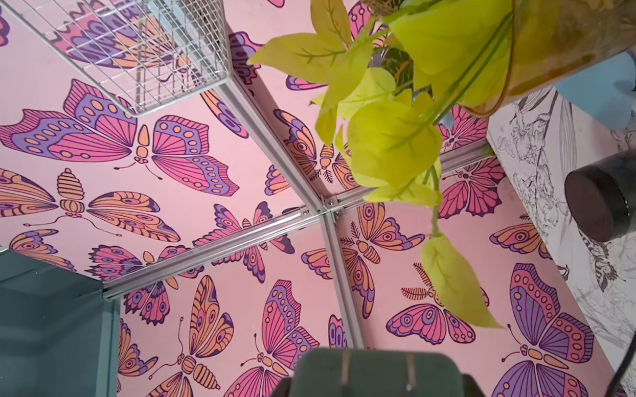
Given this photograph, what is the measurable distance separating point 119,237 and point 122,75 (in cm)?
40.3

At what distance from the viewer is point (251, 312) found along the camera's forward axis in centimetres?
80.7

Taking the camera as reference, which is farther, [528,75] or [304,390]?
[528,75]

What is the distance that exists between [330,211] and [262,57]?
58.9 centimetres

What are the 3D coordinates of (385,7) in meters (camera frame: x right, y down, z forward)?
(0.051, -0.131, 0.250)

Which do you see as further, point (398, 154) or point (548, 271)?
point (548, 271)

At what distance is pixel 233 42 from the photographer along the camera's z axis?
477 mm

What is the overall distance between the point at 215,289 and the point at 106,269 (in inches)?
9.69

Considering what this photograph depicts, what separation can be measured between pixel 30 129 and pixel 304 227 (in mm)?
493

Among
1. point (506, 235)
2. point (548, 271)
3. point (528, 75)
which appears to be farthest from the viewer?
point (506, 235)

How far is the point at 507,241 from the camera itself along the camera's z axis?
26.25 inches

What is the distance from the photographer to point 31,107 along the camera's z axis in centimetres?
51.9

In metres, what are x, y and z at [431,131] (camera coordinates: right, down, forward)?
(0.053, -0.029, 0.154)

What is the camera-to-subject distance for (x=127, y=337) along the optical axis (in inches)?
35.19

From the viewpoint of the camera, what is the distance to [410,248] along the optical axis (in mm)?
736

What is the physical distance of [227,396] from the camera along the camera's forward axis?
0.751 m

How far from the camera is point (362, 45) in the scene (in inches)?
6.27

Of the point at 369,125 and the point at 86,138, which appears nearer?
the point at 369,125

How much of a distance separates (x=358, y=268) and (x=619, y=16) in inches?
25.73

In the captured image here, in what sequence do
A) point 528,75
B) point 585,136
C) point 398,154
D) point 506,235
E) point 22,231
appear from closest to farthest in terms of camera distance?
point 398,154
point 528,75
point 585,136
point 506,235
point 22,231

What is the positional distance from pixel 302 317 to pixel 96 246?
449mm

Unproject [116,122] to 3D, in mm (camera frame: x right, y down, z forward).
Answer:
(-283, -102, 556)

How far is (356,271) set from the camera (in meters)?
0.758
